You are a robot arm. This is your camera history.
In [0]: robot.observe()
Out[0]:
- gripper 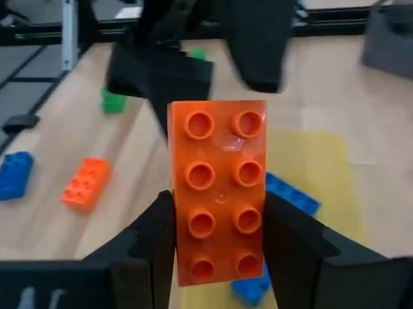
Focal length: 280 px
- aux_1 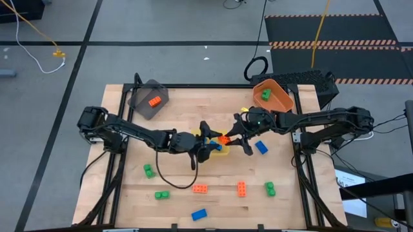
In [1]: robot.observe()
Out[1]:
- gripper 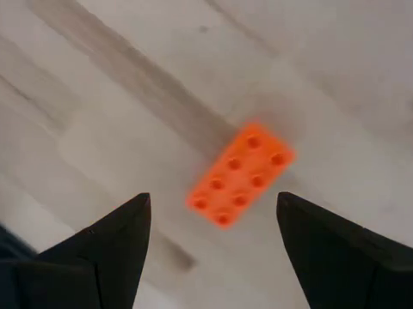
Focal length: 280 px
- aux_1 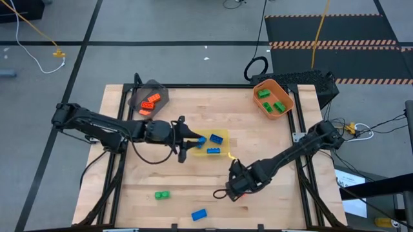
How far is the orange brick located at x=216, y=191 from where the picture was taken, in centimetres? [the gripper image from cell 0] 9.1 cm
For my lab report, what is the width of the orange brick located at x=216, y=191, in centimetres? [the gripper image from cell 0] 3.1 cm
